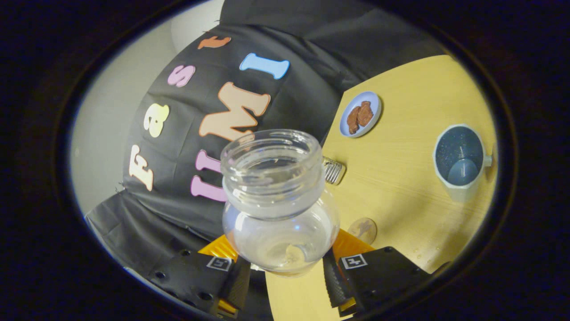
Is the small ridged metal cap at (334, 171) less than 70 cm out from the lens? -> yes
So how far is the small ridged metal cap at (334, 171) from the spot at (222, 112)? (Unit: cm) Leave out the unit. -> 63.3
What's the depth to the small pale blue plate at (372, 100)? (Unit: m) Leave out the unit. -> 0.396
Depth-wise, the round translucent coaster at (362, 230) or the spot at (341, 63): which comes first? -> round translucent coaster at (362, 230)
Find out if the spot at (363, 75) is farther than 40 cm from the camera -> yes
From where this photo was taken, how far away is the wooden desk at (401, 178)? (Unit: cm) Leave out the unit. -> 22.7
